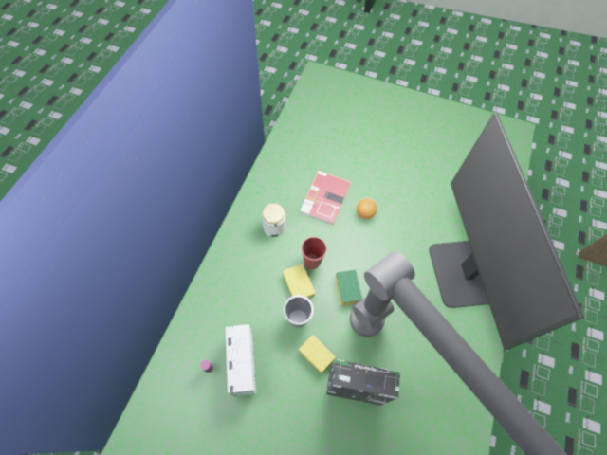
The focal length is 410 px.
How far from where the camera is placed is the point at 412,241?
1.387 meters

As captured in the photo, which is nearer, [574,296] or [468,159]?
[574,296]

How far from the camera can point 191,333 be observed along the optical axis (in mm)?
1227

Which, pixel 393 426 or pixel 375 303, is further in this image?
pixel 393 426

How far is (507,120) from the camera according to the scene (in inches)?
64.79

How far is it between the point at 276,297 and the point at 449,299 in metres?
0.537

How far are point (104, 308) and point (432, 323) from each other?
1022 millimetres

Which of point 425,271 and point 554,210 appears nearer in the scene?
point 425,271

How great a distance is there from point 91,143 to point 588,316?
2399mm

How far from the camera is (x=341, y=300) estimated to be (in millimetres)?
1248

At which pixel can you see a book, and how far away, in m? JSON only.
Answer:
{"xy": [325, 198], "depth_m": 1.429}

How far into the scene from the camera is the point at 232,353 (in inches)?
43.69

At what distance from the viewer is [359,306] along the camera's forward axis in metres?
1.124

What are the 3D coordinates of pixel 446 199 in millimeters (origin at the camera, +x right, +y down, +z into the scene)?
(506, -99, 1467)

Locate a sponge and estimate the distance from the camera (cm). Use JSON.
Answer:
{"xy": [348, 287], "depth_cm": 126.8}

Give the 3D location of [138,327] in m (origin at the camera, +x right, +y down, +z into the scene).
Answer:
(-0.643, 0.391, 1.616)

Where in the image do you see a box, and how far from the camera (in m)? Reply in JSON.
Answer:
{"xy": [363, 383], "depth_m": 0.968}

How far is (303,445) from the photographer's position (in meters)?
1.100

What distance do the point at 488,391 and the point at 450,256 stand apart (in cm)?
59.0

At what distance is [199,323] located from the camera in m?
1.241
